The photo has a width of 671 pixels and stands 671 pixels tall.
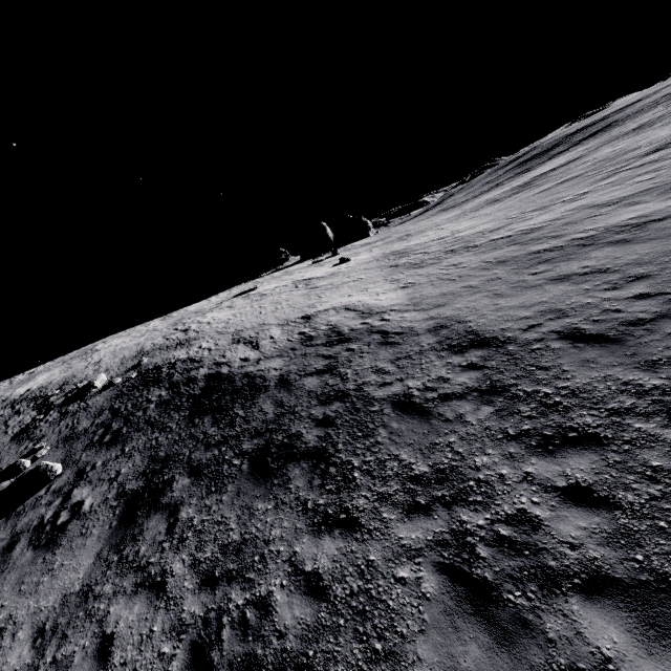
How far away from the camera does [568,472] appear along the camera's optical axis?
4918 millimetres

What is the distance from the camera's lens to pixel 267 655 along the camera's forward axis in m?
4.63

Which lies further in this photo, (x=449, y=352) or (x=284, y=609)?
(x=449, y=352)

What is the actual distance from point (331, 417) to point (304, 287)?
20.4m

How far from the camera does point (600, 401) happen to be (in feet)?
18.9

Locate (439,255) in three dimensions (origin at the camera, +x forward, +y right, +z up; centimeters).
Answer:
(2131, 663, 510)

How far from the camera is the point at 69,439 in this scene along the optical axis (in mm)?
15180

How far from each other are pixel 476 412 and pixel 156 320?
148ft

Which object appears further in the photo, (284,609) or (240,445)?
(240,445)

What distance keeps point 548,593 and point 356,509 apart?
3.09m

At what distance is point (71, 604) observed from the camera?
285 inches

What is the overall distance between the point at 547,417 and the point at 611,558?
247 cm

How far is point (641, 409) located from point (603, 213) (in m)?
13.1

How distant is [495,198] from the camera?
43.2 metres

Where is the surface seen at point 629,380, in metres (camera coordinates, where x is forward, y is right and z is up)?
(5.85, 5.13, -0.78)

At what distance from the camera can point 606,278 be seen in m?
9.24

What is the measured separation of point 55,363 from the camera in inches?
1374

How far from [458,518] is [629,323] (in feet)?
18.8

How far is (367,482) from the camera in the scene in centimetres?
658

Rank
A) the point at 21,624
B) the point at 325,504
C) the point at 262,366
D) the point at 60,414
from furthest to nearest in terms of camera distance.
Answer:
the point at 60,414, the point at 262,366, the point at 21,624, the point at 325,504

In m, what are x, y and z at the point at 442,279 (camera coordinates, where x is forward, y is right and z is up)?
(15.99, 5.12, 2.67)

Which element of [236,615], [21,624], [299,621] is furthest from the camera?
[21,624]

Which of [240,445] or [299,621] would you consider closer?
[299,621]
